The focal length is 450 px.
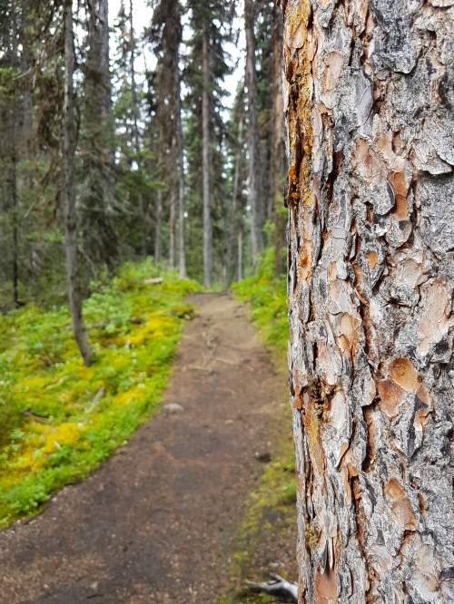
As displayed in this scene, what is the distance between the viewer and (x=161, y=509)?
4918 millimetres

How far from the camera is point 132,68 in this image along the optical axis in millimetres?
22500

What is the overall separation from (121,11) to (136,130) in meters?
5.40

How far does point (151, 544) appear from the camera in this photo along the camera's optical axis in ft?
14.4

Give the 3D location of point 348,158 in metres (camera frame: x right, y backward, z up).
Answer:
(0.26, -0.99, 0.31)

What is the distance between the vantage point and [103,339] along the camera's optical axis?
1012 cm

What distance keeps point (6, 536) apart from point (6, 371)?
4.15 metres

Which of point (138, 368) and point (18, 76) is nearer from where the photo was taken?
point (18, 76)

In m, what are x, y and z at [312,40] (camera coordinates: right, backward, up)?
(0.20, -1.06, 0.61)

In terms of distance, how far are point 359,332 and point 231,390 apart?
699 cm

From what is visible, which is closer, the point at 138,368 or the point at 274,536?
the point at 274,536

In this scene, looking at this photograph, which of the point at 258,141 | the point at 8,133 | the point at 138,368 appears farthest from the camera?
the point at 258,141

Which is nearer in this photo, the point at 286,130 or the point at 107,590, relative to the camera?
the point at 286,130

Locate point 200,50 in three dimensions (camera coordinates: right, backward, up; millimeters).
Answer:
(-1151, -19500, 10824)

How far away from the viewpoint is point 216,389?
790 cm

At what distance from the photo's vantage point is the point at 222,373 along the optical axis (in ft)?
28.0

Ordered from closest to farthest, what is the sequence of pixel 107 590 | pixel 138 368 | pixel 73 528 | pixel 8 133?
pixel 107 590
pixel 73 528
pixel 138 368
pixel 8 133

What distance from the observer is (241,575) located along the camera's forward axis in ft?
12.8

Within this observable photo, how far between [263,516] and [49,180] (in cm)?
635

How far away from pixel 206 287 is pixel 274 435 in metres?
13.4

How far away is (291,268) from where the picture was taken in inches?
48.9

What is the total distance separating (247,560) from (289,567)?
1.29 ft

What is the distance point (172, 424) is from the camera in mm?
6703
